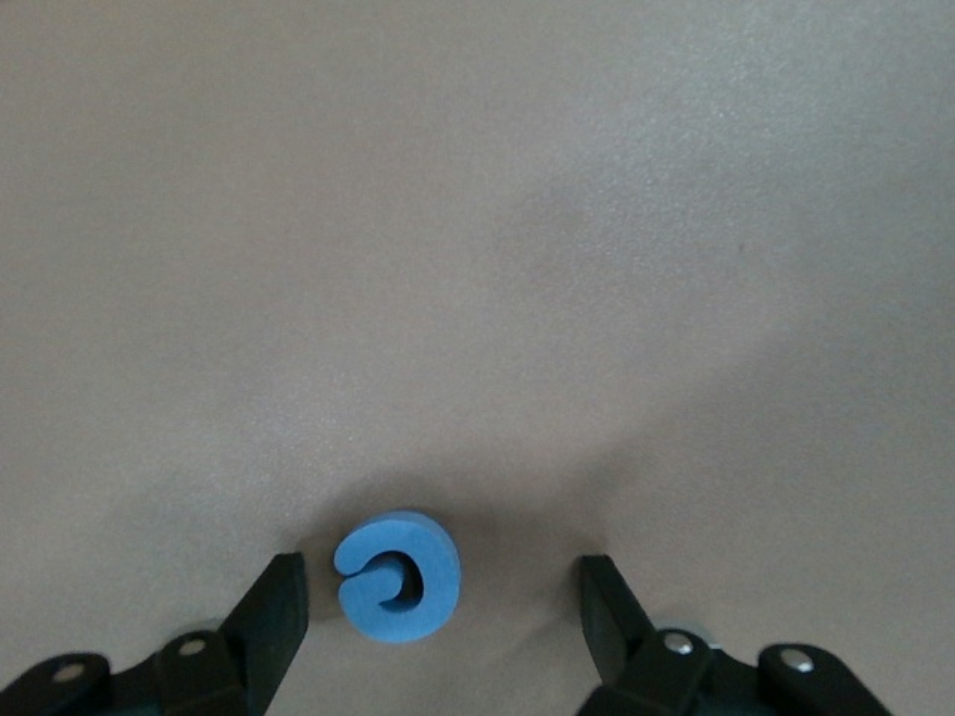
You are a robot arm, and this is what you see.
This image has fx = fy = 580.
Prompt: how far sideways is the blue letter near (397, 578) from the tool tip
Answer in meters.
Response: Roughly 0.010 m to the left for the blue letter near (397, 578).

